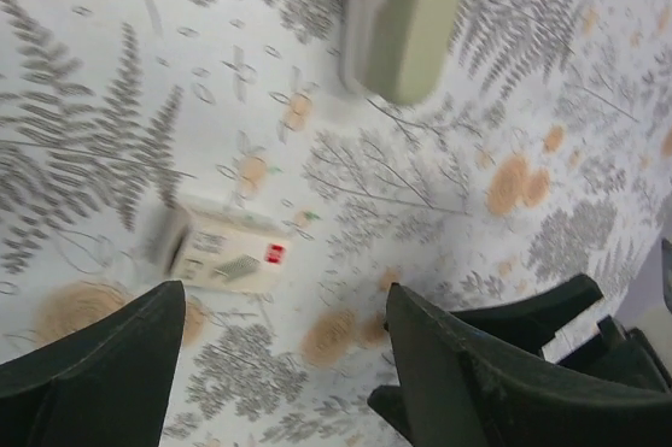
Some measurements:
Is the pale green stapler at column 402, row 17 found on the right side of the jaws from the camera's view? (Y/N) Y.
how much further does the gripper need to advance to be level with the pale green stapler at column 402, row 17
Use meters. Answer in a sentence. Only counting the approach direction, the pale green stapler at column 402, row 17 is forward of the fingertip plane by 0.103 meters.
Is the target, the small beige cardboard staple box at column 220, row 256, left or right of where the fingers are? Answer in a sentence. To reach the small beige cardboard staple box at column 220, row 256, the hand has to go left.
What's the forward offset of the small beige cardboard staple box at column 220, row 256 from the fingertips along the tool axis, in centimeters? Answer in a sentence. For the fingertips to be even with the small beige cardboard staple box at column 220, row 256, the arm must advance 4.1 centimeters.
